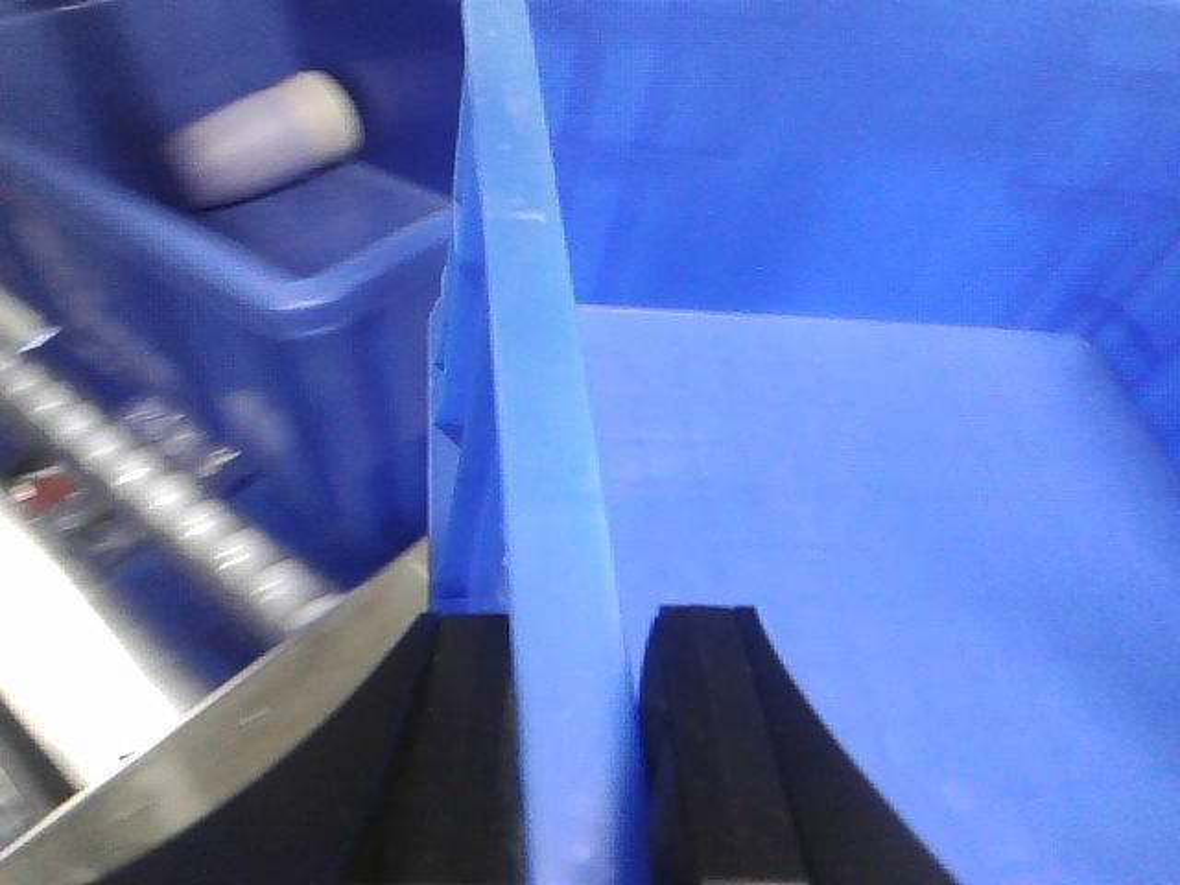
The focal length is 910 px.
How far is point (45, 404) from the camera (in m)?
0.544
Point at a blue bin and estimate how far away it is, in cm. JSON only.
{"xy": [849, 535], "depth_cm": 32.2}
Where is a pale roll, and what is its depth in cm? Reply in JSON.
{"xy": [268, 135], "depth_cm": 70.1}
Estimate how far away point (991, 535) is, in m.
0.333
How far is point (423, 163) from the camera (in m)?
0.731
